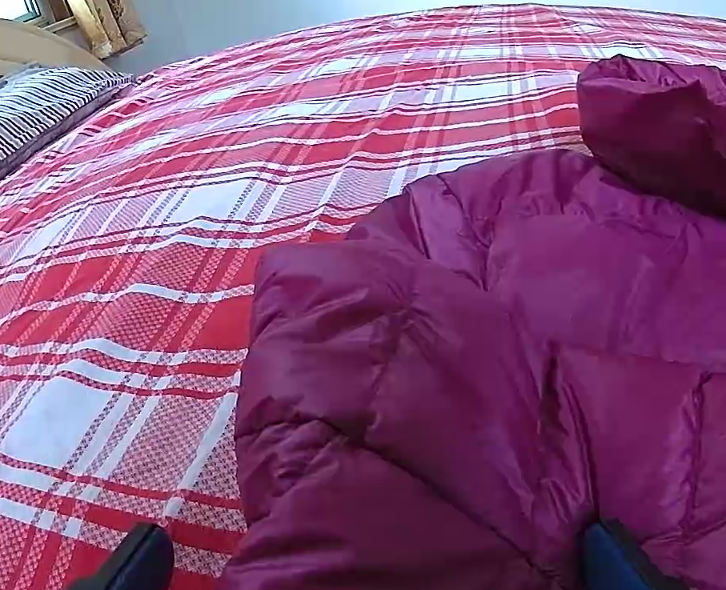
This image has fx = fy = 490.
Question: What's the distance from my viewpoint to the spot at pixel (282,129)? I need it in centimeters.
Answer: around 38.7cm

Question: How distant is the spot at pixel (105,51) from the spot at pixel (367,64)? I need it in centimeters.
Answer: around 125.2cm

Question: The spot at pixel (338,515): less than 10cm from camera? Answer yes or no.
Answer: yes

